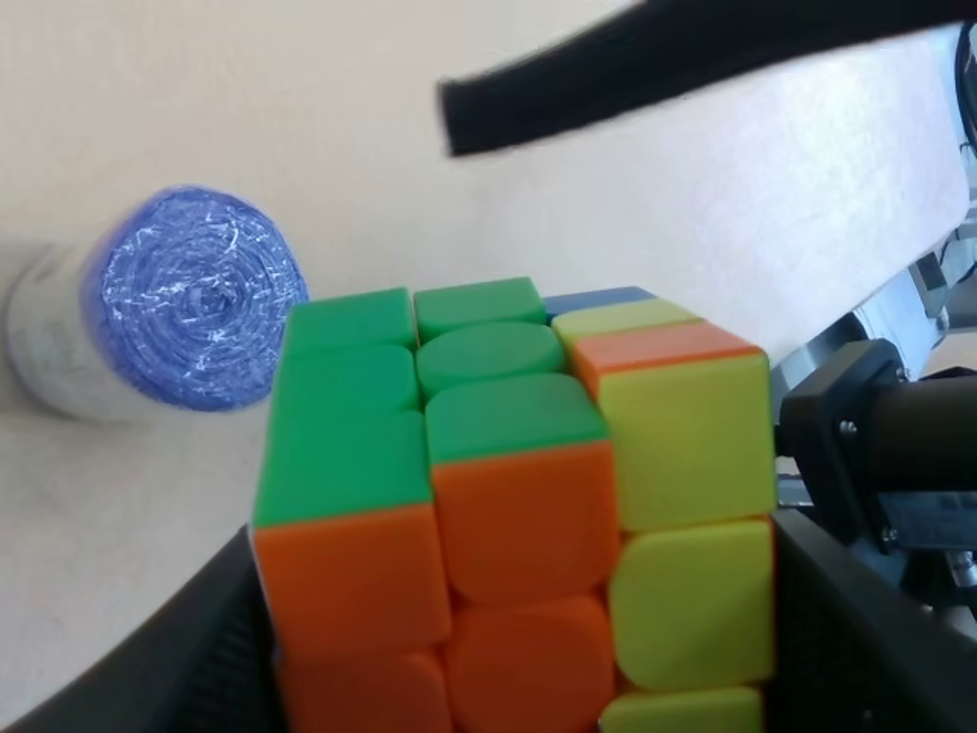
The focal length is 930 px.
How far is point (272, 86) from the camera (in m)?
0.408
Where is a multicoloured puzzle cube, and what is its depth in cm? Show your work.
Location: (513, 535)
Opposite edges: (255, 505), (773, 505)
Size in the image = 773 - 255 = 518 px
True size ≈ 5.7 cm
Depth = focal length × true size / size in the image = 930 × 5.7 / 518 = 10.2 cm
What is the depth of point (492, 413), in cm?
10.3
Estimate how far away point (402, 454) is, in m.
0.101
